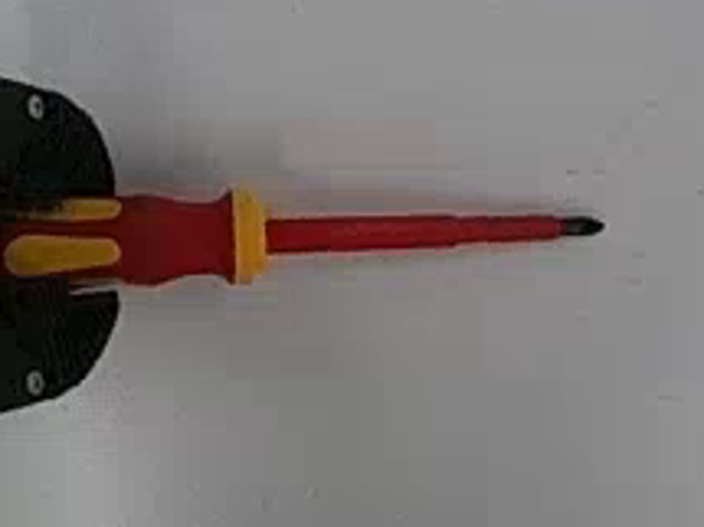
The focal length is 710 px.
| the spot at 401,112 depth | 19.4 cm. |
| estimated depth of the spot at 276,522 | 22.3 cm. |
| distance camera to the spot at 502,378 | 21.8 cm. |
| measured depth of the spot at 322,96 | 19.1 cm. |
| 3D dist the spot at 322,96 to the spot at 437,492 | 12.7 cm. |
